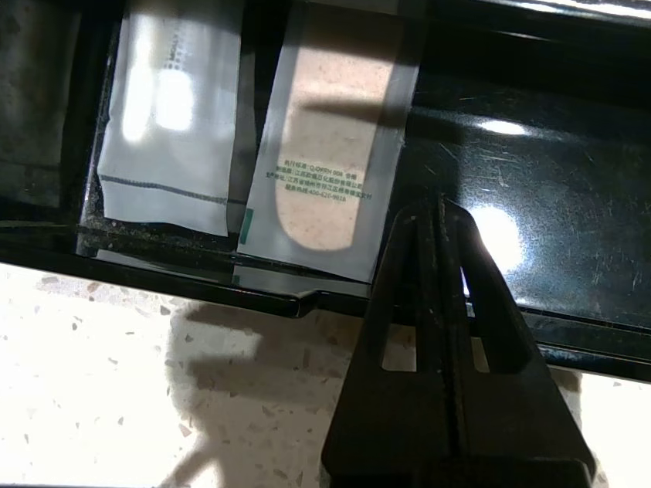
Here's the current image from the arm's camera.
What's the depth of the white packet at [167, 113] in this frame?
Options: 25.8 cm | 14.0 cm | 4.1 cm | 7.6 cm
14.0 cm
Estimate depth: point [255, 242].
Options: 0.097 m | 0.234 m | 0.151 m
0.151 m
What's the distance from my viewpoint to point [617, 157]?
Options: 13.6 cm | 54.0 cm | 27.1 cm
13.6 cm
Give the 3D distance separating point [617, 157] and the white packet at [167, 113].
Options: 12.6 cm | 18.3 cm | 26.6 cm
12.6 cm
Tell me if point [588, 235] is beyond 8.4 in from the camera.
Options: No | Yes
No
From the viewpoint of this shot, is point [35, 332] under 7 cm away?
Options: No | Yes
No
